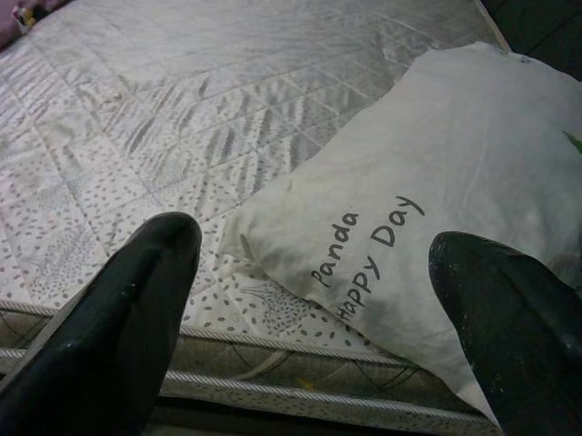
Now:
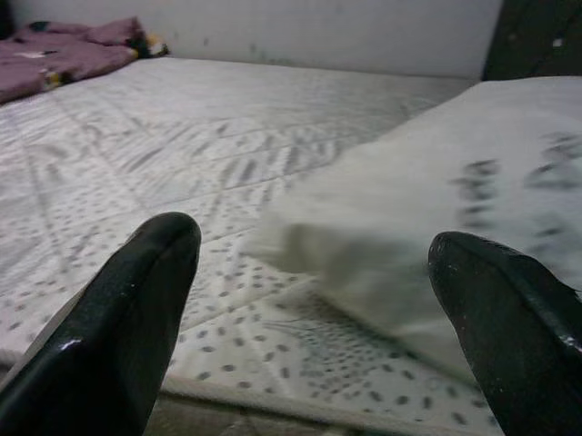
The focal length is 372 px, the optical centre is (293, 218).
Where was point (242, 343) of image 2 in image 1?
[228, 303]
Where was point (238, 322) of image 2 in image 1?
[225, 288]
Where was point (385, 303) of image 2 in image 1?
[307, 288]
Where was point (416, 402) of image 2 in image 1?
[326, 335]
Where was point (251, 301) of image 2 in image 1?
[233, 273]
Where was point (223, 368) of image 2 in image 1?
[218, 319]
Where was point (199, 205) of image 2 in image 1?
[191, 187]
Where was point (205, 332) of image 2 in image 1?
[206, 297]
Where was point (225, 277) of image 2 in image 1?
[215, 255]
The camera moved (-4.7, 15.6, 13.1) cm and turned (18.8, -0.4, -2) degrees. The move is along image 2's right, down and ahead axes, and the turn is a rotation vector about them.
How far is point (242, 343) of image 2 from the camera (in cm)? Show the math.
Same point in image 1: (228, 303)
Lens distortion: small
Without the rotation = (228, 303) rotated by (-18.8, 0.4, 2) degrees = (216, 444)
Shift in y = 444 - 343 = 101 px
Pixels from centre = 444 - 218 = 226 px
Depth = (focal length * move down - pixels from centre * move ahead) / shift = (372 * 15.6 - 226 * 13.1) / 101 = (5803.2 - 2960.6) / 101 = 2842.6 / 101 = 28.1 cm
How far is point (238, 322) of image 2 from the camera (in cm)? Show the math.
Same point in image 1: (225, 288)
Lens distortion: small
Without the rotation = (225, 288) rotated by (-18.8, 0.4, 2) degrees = (214, 425)
Shift in y = 425 - 322 = 103 px
Pixels from centre = 425 - 218 = 207 px
Depth = (focal length * move down - pixels from centre * move ahead) / shift = (372 * 15.6 - 207 * 13.1) / 103 = (5803.2 - 2711.7) / 103 = 3091.5 / 103 = 30.0 cm
